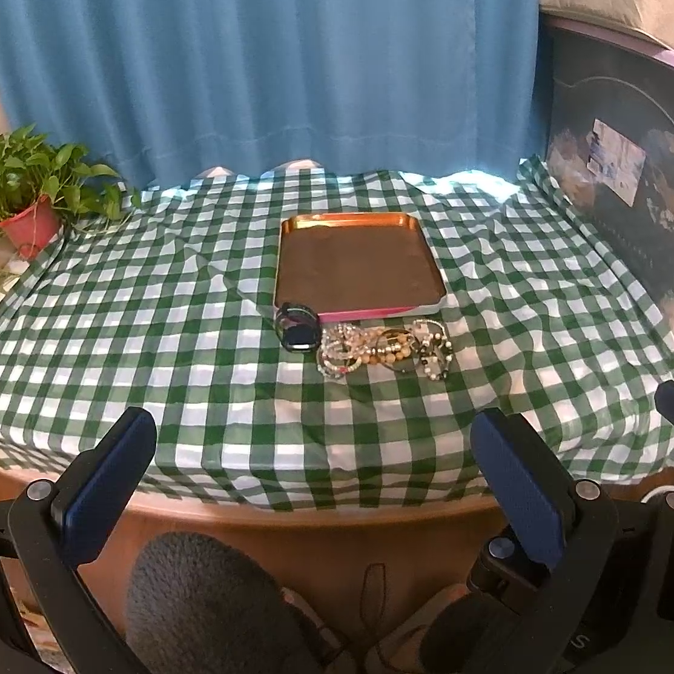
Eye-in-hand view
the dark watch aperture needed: 5.9 centimetres
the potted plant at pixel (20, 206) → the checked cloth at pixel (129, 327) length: 41.8 centimetres
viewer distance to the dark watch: 46.7 centimetres
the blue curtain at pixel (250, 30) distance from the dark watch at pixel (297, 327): 59.2 centimetres
